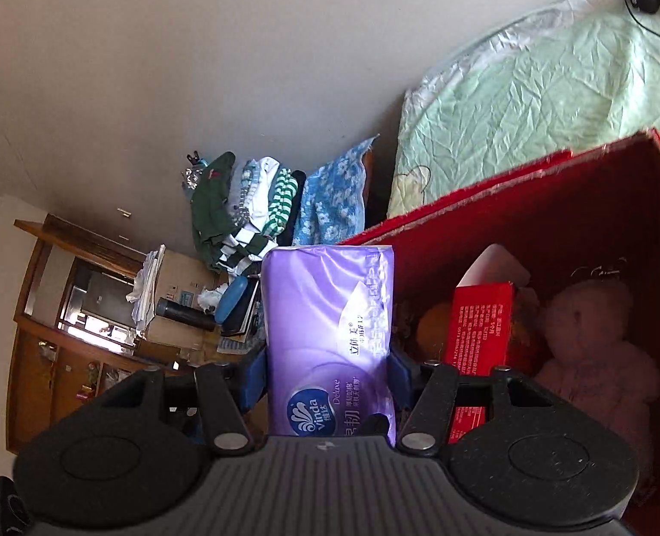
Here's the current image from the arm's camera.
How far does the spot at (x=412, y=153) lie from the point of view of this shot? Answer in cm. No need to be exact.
It's 42 cm away.

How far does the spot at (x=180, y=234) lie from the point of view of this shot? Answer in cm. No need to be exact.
It's 144 cm away.

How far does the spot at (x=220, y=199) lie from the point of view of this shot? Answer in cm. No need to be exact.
It's 58 cm away.

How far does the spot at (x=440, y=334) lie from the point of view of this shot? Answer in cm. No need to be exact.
It's 22 cm away.

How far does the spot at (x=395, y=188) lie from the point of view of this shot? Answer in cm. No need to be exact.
It's 42 cm away.

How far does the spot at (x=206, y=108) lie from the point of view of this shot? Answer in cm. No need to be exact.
It's 64 cm away.

